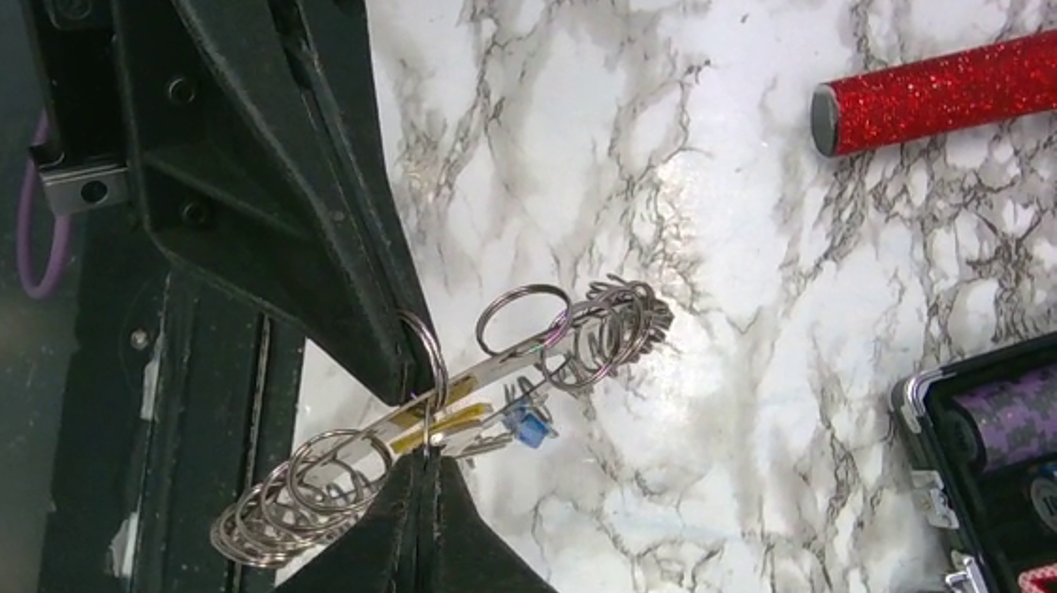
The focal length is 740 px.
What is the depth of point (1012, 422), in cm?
33.4
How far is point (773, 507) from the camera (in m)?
0.39
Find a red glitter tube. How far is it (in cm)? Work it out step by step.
Pixel: (1001, 81)
Edges: (929, 59), (945, 130)
Apparent size = √((945 − 929)² + (130 − 59)²) = 73 px
Physical size ≈ 3.7 cm
Distance from the camera = focal length × physical size ÷ apparent size = 740 × 3.7 ÷ 73 = 37.5 cm
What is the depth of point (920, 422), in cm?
35.0
